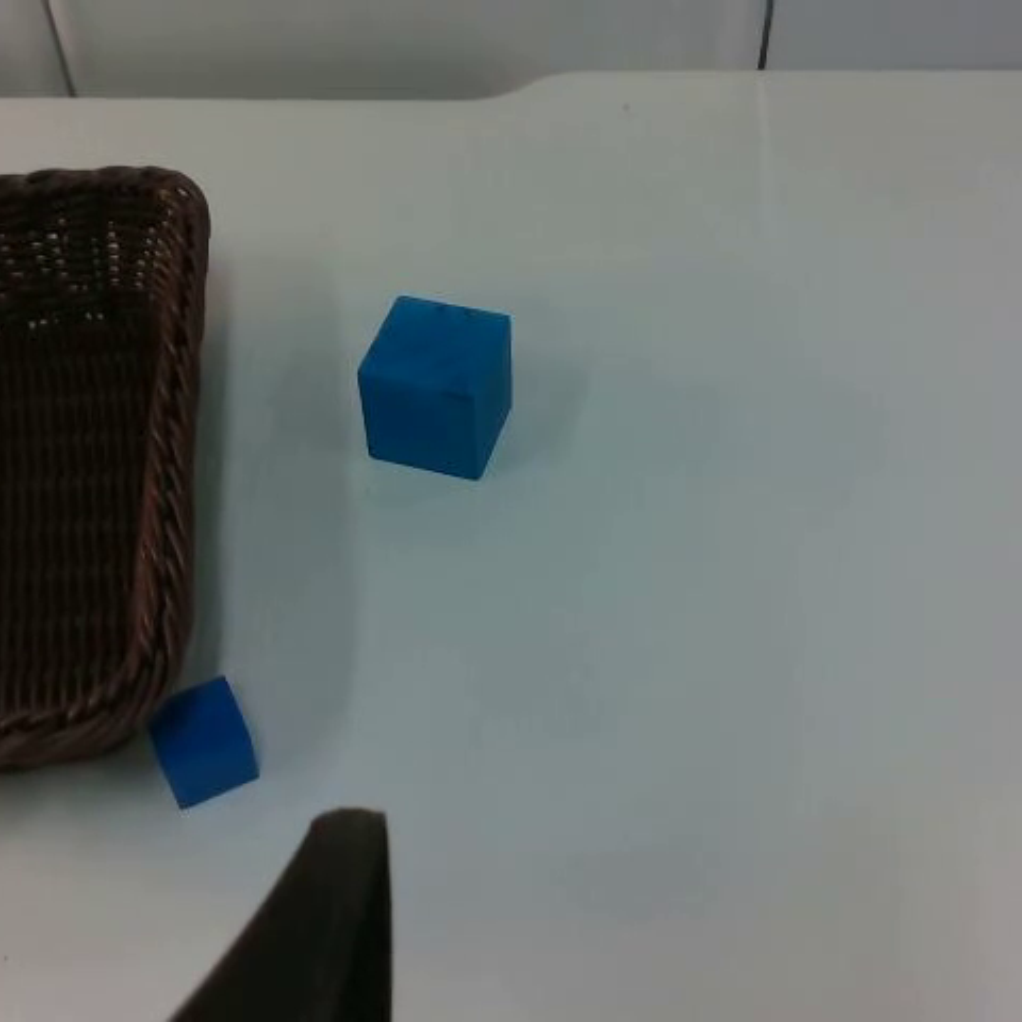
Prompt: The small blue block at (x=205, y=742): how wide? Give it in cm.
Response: Approximately 3.0 cm.

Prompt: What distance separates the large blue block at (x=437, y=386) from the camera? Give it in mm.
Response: Approximately 495 mm.

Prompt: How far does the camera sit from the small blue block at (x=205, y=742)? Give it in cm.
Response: Approximately 42.4 cm.

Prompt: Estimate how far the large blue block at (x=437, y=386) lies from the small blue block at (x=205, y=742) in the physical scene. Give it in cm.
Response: Approximately 16.2 cm.

